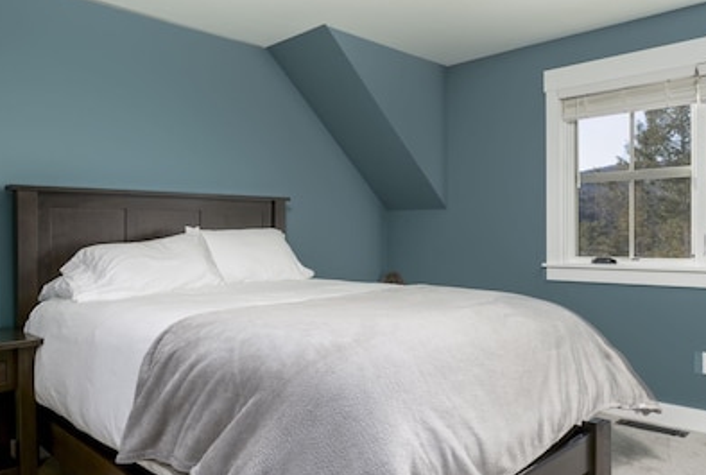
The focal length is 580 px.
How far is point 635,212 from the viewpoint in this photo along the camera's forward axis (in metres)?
3.66

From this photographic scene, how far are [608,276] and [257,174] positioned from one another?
2.33 metres

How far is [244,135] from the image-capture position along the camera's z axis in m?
3.80

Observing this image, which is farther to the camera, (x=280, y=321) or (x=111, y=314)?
(x=111, y=314)

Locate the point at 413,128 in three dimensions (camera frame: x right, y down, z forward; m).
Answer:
(0.42, -0.78, 4.14)

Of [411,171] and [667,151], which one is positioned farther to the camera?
[411,171]

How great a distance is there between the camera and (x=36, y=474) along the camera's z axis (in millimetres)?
2283

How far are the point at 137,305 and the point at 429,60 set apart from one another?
2.91 meters

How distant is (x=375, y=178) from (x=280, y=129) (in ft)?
3.04

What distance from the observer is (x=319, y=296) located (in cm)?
264

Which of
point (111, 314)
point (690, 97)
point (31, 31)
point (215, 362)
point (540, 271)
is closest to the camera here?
point (215, 362)

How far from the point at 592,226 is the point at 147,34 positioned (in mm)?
3030

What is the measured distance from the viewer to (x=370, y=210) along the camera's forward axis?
4711 mm

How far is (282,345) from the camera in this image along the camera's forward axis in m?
1.59

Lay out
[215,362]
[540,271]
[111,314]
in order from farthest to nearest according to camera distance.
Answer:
[540,271] → [111,314] → [215,362]

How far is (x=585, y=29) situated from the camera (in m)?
3.64

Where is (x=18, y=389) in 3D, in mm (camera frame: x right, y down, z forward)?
(-1339, 609, 2255)

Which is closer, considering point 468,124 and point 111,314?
point 111,314

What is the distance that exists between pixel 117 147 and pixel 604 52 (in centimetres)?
297

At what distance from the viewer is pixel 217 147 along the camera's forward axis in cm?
365

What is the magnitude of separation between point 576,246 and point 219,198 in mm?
2375

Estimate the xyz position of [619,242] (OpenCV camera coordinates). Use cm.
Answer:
(169, 3, 374)

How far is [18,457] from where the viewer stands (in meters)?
2.25
